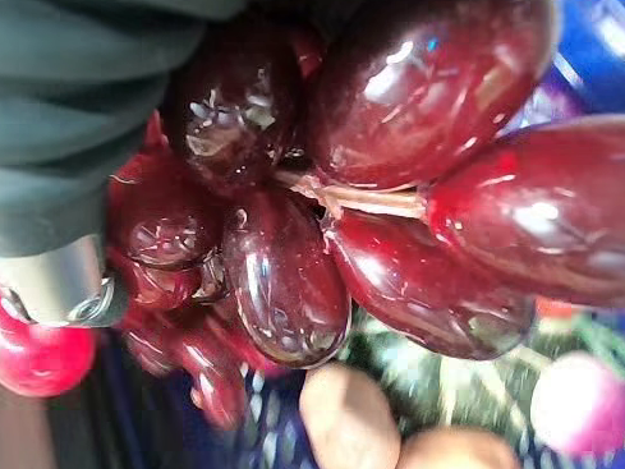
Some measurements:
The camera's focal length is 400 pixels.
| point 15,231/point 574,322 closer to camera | Point 15,231 |
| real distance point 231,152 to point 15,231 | 38 mm |
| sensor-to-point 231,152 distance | 72 mm |
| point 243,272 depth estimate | 80 mm |
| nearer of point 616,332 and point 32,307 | Point 32,307 |
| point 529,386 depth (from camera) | 317 mm |
